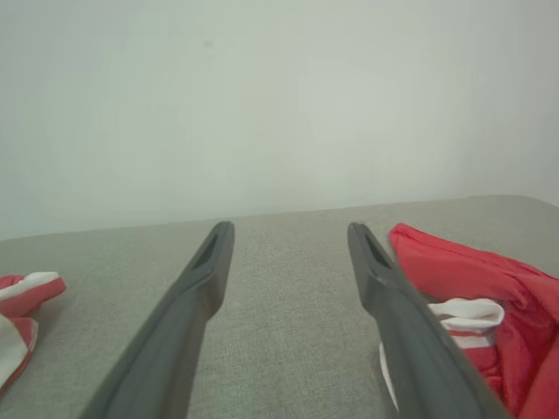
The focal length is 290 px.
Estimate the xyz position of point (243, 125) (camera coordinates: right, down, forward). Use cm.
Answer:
(-6.9, -16.2, 54.9)

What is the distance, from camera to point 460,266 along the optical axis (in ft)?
0.790

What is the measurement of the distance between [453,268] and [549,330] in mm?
78

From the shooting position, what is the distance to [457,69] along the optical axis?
0.617 m

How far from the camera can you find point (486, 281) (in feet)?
0.715

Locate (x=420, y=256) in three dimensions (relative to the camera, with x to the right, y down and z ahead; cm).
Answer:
(14.4, 4.8, 28.4)

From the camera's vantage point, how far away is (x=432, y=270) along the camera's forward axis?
0.865 ft

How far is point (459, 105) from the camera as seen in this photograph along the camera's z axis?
2.135 ft

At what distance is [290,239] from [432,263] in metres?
0.168

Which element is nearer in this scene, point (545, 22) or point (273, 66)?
point (273, 66)

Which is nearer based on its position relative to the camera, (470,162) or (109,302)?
(109,302)

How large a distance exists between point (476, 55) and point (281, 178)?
512 millimetres

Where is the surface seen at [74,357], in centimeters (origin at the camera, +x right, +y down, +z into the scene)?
(-15.8, 11.4, 20.6)

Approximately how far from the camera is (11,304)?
17.9 centimetres

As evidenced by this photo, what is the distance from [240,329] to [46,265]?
253 mm

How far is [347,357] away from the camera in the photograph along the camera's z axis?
21.4cm

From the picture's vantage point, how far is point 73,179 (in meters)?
0.508

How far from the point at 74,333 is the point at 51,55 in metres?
0.449

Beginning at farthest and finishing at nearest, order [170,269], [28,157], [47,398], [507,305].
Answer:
1. [28,157]
2. [170,269]
3. [507,305]
4. [47,398]

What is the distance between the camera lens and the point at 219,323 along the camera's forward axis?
238 mm

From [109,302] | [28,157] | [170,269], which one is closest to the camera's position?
[109,302]

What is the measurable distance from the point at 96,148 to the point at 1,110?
150mm

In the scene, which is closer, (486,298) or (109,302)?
(486,298)
